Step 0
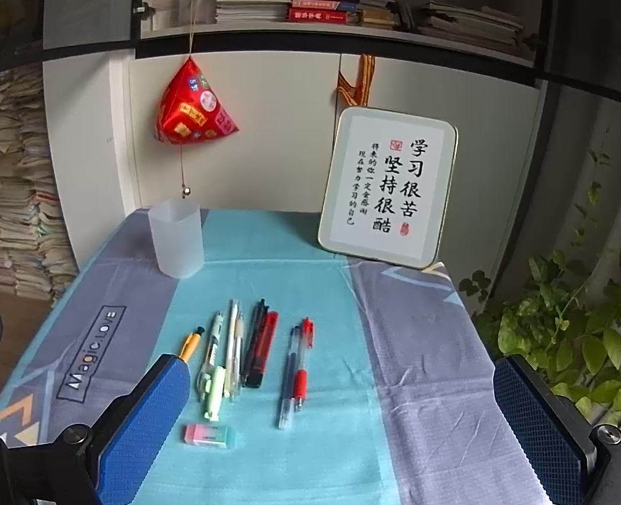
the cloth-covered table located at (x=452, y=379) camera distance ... 37 cm
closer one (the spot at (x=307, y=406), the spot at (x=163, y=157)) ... the spot at (x=307, y=406)
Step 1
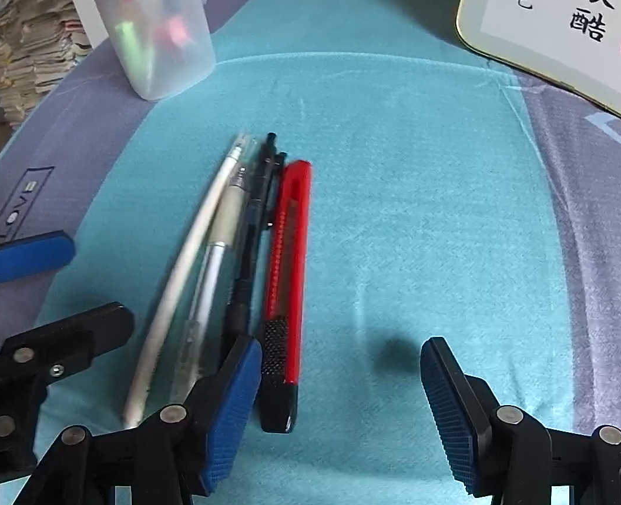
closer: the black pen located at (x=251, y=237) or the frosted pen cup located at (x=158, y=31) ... the black pen
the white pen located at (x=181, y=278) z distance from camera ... 15 cm
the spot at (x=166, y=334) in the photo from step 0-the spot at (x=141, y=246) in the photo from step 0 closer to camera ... the spot at (x=166, y=334) in the photo from step 0
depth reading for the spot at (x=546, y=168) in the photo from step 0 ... 83 cm
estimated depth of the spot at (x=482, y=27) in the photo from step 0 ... 76 cm
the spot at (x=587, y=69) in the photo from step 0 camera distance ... 55 cm
